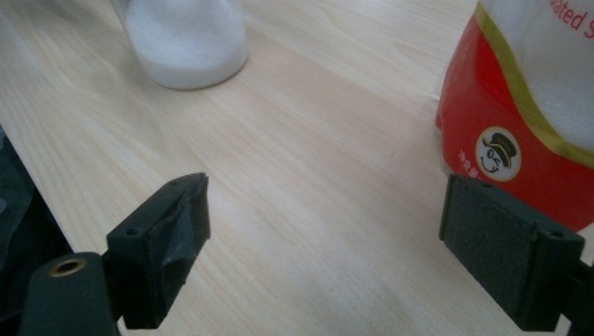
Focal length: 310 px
Which lies at the greater depth: point x=412, y=164 or point x=45, y=76?
point x=45, y=76
Which one is more distant from the lens: point x=276, y=111 or point x=488, y=123?
point x=276, y=111
Is distance camera to point x=245, y=317 smaller than 20cm? Reply YES or NO.
YES
Give an estimate of the distance between point x=45, y=76 and point x=245, y=317. Report lengths in centimeters.
23.7
